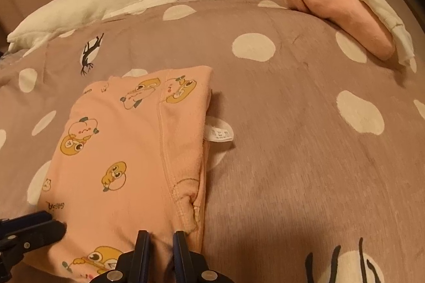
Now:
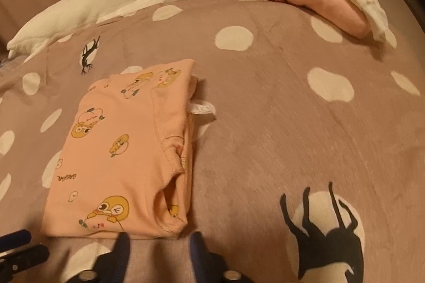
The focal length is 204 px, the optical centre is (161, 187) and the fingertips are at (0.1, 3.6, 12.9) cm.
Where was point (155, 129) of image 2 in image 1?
[163, 165]
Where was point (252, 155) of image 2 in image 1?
[278, 200]
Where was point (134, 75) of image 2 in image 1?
[137, 80]
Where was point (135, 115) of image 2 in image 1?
[134, 133]
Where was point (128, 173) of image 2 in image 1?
[126, 221]
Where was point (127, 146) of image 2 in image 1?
[125, 180]
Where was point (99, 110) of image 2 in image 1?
[94, 121]
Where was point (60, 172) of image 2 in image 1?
[49, 196]
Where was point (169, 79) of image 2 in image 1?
[181, 92]
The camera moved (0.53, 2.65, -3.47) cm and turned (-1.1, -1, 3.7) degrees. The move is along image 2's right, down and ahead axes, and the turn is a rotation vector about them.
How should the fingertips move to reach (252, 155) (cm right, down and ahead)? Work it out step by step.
In image 1: (278, 200)
Lens distortion: too large to triangulate
Depth ≈ 15.0 cm
Right of the camera ≈ 7.3 cm
Down from the camera ≈ -2.5 cm
Offset = (right, down, depth) - fingertips = (7.3, -2.5, 15.0) - (0.1, 3.6, 12.9) = (7.2, -6.1, 2.1) cm
Is that point where the fingertips would close? no
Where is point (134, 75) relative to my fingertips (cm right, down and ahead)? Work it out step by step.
In image 1: (137, 80)
Lens distortion: too large to triangulate
Depth ≈ 24.2 cm
Right of the camera ≈ -3.7 cm
Down from the camera ≈ -15.0 cm
Offset = (right, down, depth) - fingertips = (-3.7, -15.0, 24.2) - (0.1, 3.6, 12.9) = (-3.8, -18.6, 11.3) cm
Is that point where the fingertips would close? no
